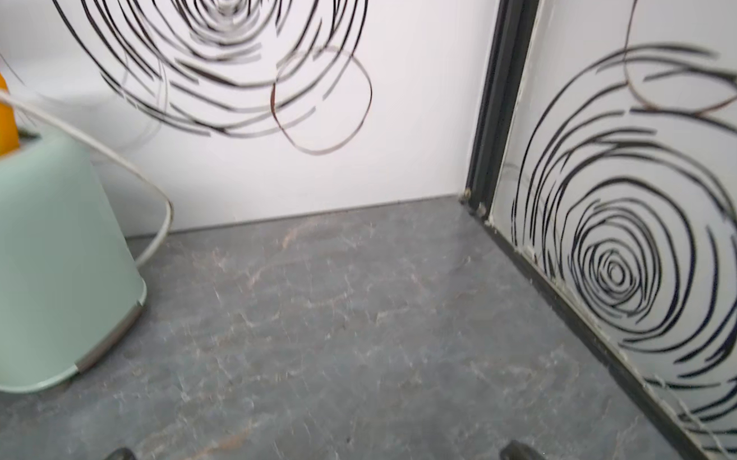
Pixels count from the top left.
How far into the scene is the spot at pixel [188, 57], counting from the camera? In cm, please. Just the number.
40.2
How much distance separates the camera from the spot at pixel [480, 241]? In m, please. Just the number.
0.443
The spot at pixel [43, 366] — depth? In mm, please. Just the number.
242
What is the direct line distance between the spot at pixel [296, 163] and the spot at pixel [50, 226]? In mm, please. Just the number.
293
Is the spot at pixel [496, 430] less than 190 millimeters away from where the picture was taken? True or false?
false
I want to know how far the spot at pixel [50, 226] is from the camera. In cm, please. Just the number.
22.9
